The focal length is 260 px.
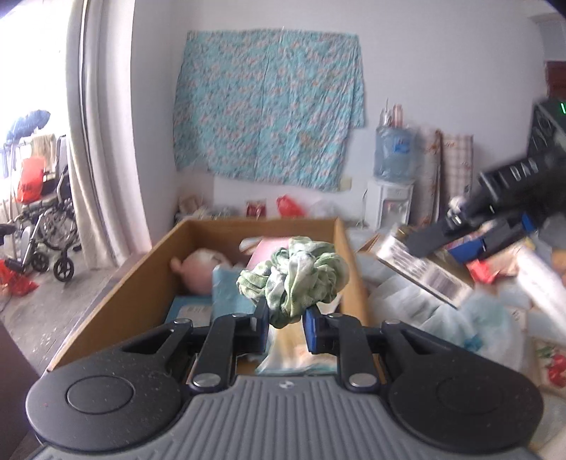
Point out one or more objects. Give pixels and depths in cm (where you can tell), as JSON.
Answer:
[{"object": "wheelchair", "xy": [42, 226]}, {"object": "open cardboard box", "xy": [134, 279], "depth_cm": 29.3}, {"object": "water dispenser", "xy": [391, 184]}, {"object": "pink plush doll", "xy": [199, 270], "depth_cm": 38.0}]

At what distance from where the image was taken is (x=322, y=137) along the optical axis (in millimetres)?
1673

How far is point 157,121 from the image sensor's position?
131.7cm

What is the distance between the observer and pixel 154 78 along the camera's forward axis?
3.878ft

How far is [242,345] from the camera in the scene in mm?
92

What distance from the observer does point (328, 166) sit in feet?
5.719

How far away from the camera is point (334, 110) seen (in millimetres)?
1601

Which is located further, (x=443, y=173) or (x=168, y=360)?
(x=443, y=173)

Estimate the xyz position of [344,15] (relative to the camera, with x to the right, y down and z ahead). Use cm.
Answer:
(40.4, -154.8, 133.4)

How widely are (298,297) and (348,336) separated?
0.043 metres

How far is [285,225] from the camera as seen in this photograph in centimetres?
44.8

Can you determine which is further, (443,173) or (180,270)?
(443,173)

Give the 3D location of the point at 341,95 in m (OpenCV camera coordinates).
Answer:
(0.371, -0.946, 1.562)

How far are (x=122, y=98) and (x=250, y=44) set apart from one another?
926 millimetres

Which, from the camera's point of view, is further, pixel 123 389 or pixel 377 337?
pixel 377 337

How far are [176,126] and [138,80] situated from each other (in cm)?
53.7

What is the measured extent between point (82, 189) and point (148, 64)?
76.8cm

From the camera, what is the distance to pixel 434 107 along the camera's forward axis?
1.535 metres
